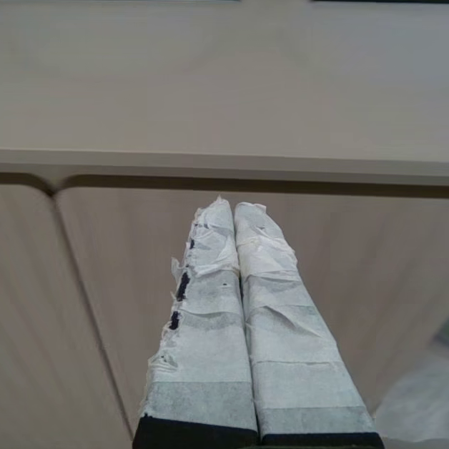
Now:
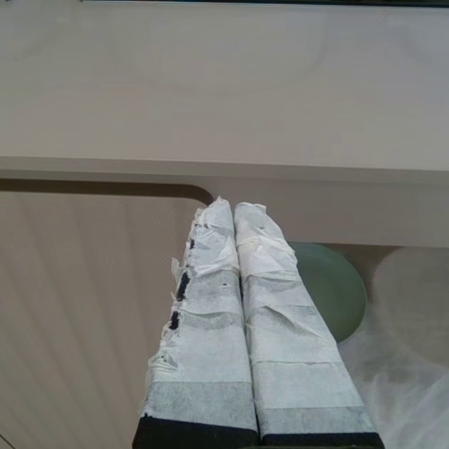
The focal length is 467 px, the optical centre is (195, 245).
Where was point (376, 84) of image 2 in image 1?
out of view
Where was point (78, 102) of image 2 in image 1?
[392, 106]
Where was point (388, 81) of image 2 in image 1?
out of view
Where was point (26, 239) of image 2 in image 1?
[322, 243]
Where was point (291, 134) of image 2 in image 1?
out of view
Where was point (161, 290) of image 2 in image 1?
[425, 293]
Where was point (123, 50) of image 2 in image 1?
[398, 53]
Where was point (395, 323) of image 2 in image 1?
out of view
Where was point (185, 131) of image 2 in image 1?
out of view
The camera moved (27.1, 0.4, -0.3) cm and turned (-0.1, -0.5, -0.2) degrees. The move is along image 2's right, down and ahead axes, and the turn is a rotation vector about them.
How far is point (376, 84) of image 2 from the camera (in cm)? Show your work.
Same point in image 1: out of view, so can't triangulate
Estimated depth ≈ 41.0 cm
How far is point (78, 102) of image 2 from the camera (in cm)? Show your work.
Same point in image 1: (392, 106)
Lens distortion: small
Corrected for the turn = (392, 106) rotated by (0.1, 0.5, 0.2) degrees = (397, 105)
Shift in x = 397 - 78 = 319 px
Pixels from centre = 397 - 195 = 202 px
Depth = (focal length · move right - pixels from centre · move ahead) / shift = (467 · 27.1 - 202 · (-0.3)) / 319 = (12655.7 - (-60.6)) / 319 = 12716.3 / 319 = 39.9 cm
